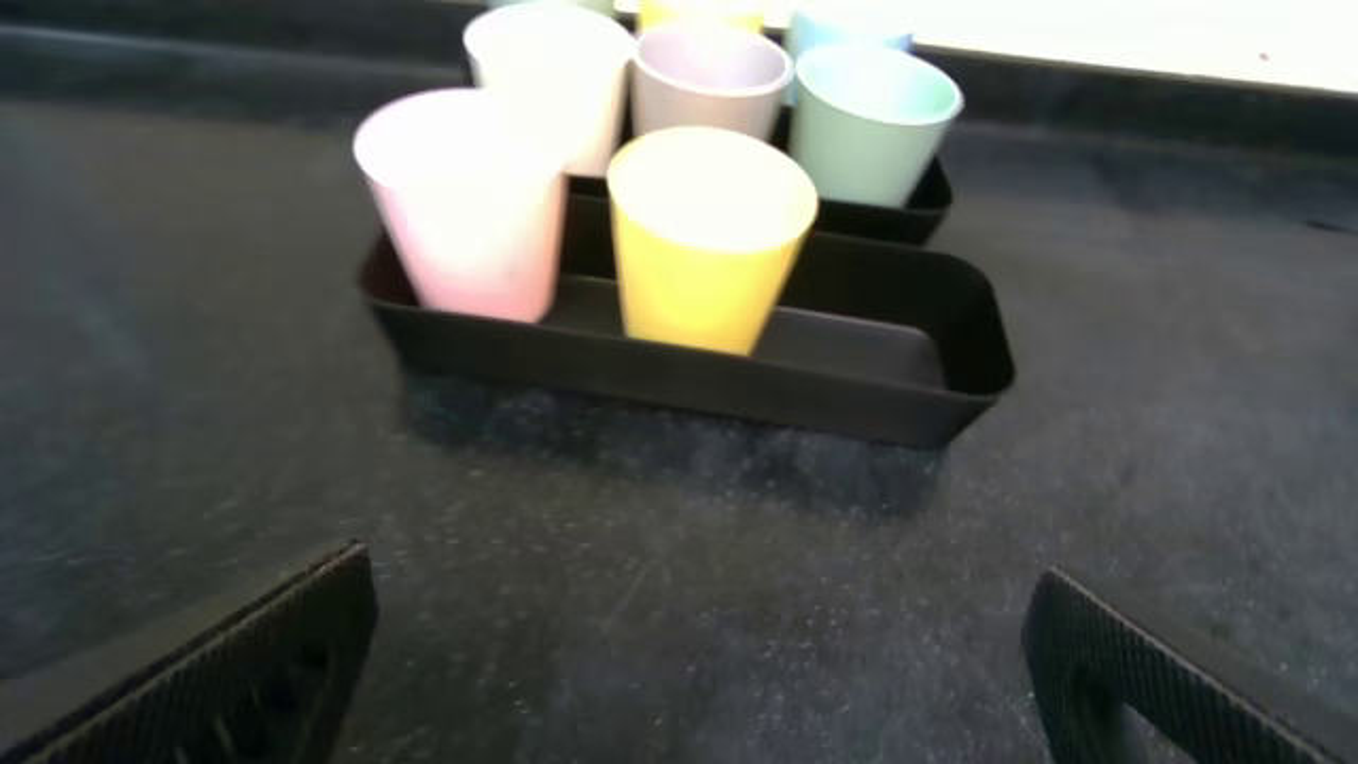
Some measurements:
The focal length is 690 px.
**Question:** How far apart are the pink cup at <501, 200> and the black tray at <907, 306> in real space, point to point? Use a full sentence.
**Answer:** The actual distance between the pink cup at <501, 200> and the black tray at <907, 306> is close to 0.204 m.

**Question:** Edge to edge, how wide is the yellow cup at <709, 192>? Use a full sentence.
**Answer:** The width across the yellow cup at <709, 192> works out to 0.069 m.

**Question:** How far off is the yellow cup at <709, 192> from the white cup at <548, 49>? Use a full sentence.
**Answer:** As the crow flies, the white cup at <548, 49> to the yellow cup at <709, 192> is 0.139 m.

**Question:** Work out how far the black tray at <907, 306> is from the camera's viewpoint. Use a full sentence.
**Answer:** By my estimate, the black tray at <907, 306> is 0.343 m from the camera.

